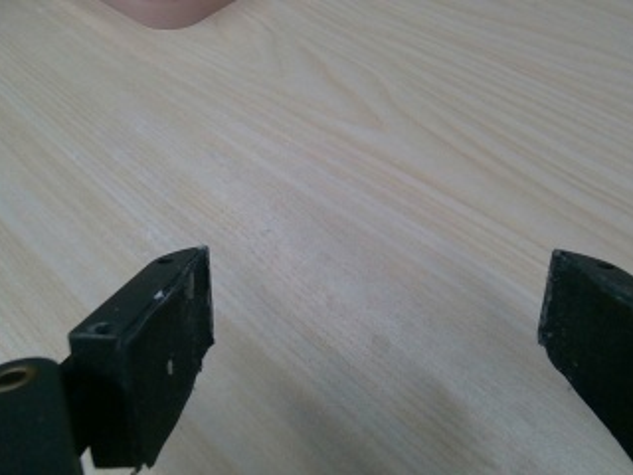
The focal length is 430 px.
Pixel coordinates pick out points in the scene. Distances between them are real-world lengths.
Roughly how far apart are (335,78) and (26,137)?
0.435 ft

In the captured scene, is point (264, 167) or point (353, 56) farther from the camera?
point (353, 56)

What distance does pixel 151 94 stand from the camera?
0.632ft

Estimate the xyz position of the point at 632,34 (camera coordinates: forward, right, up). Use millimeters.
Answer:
(219, 167, 108)

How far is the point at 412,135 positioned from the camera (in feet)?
0.594

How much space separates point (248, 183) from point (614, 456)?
0.147 m

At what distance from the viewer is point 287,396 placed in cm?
12.7

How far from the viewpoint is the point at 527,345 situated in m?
0.134

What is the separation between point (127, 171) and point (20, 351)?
0.238 feet

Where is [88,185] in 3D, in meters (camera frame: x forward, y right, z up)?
(0.166, -0.087, 0.020)

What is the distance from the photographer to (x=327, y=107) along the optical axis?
0.189 m

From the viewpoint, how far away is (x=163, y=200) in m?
0.163

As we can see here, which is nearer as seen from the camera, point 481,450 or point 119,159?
point 481,450

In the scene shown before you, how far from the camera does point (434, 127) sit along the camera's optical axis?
183 millimetres

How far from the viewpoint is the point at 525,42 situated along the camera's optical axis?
21.5cm

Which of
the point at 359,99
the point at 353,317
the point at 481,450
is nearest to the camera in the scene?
the point at 481,450

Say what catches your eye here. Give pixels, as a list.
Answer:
- dish (167,10)

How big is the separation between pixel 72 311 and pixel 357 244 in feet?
0.315
